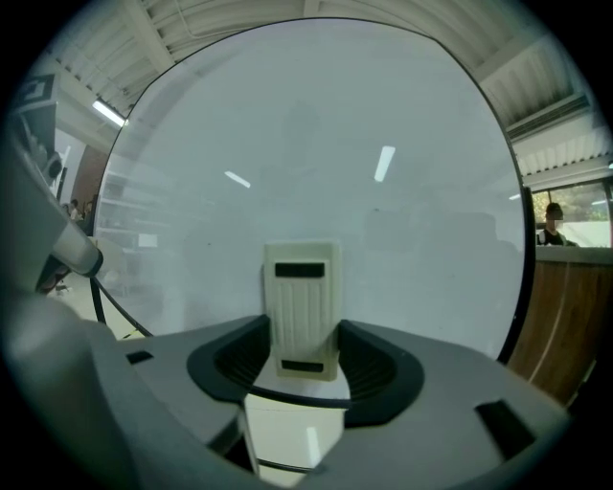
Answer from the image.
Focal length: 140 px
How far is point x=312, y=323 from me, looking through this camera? Depth: 3.6 inches.
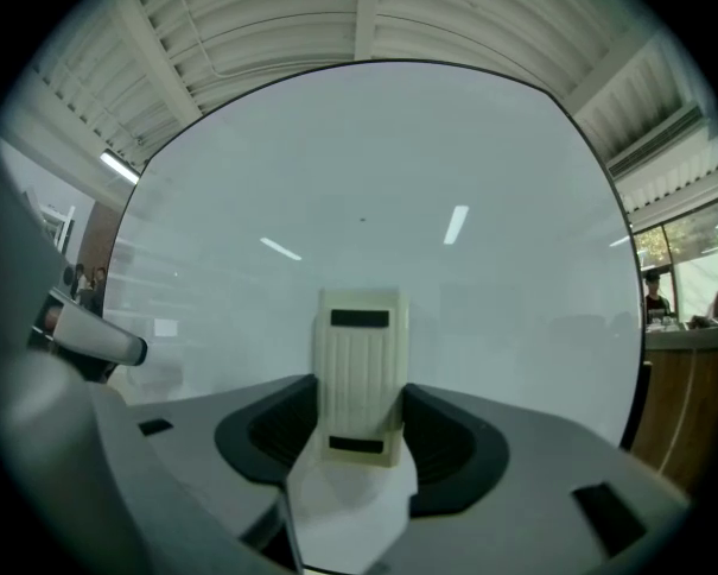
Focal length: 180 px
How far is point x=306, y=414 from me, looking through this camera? Depth: 3.1 inches.
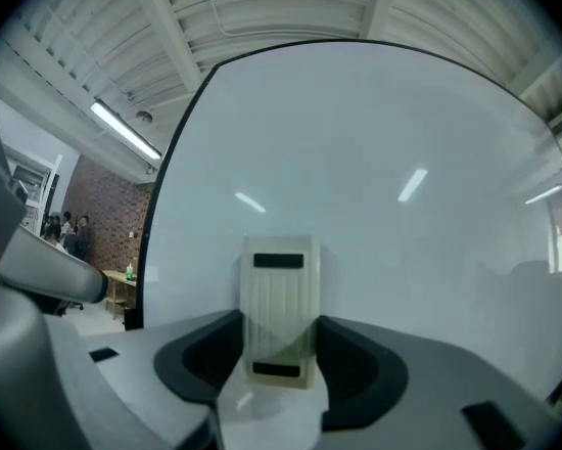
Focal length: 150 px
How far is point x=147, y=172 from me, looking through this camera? Depth: 100.3 inches.
